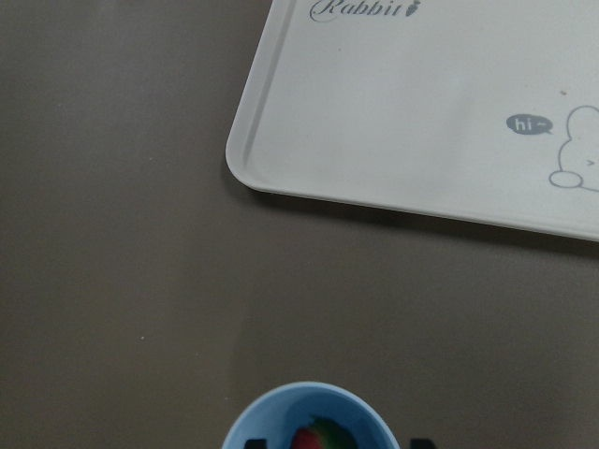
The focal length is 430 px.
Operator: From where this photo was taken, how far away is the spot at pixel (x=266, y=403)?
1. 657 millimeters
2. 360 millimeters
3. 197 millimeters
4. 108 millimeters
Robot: 3
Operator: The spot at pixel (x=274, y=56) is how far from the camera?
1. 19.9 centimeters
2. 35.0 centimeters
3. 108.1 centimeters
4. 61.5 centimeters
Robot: 2
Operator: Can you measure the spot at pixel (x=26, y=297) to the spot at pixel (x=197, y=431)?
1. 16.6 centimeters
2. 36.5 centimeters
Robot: 1
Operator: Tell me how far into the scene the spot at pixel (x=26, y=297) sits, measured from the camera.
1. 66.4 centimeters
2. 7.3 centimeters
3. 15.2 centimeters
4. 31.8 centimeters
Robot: 4
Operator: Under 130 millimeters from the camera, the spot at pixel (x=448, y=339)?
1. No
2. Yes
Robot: 1
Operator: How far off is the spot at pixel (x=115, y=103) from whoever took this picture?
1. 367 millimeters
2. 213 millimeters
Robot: 1
